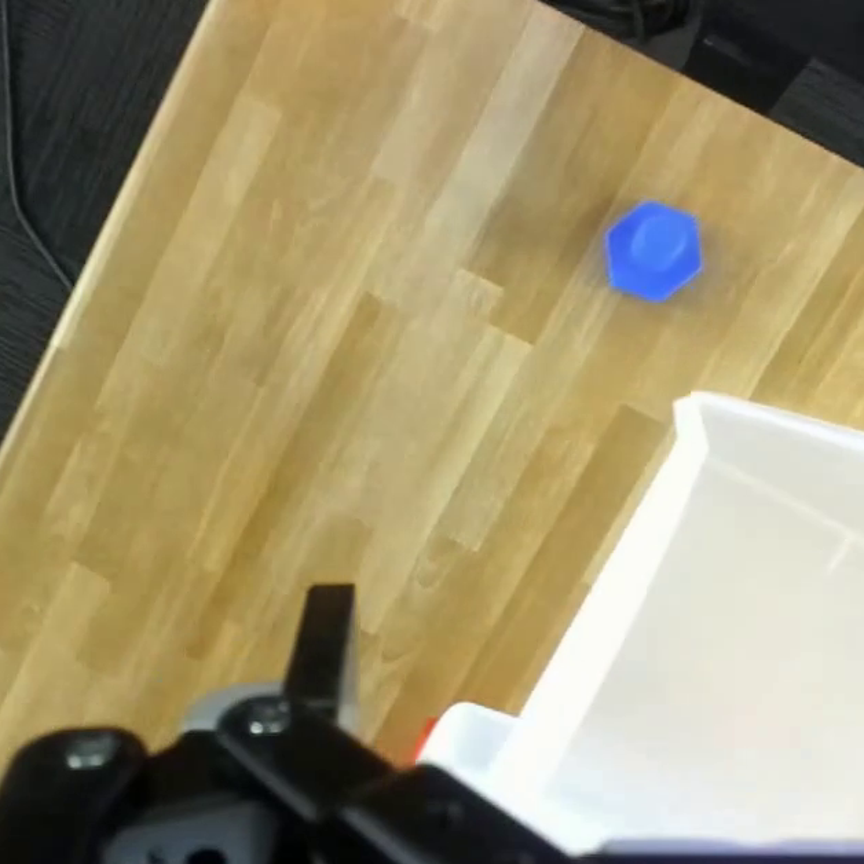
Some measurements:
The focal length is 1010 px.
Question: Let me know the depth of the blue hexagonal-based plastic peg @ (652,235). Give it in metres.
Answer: The blue hexagonal-based plastic peg @ (652,235) sits about 0.490m away.

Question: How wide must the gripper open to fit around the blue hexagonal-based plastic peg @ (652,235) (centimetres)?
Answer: It measures about 4.9cm.

